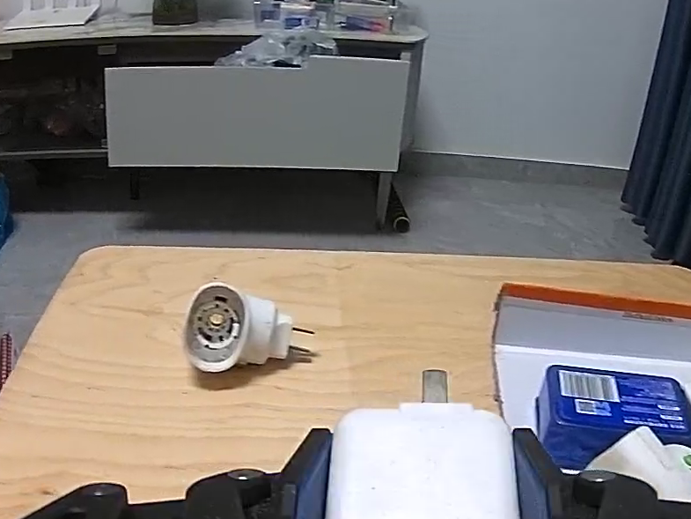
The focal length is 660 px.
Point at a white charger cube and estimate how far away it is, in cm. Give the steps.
Pixel: (422, 491)
Opposite edges: (327, 504), (517, 504)
Apparent span = 517 - 327 = 190 px
Actual span ≈ 3.7 cm
Distance = focal length * actual span / apparent span = 660 * 3.7 / 190 = 12.9 cm
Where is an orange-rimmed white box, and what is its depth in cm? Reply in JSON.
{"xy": [545, 327], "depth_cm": 44.3}
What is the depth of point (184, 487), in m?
0.307
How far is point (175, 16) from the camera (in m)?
1.259
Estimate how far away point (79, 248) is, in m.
1.247
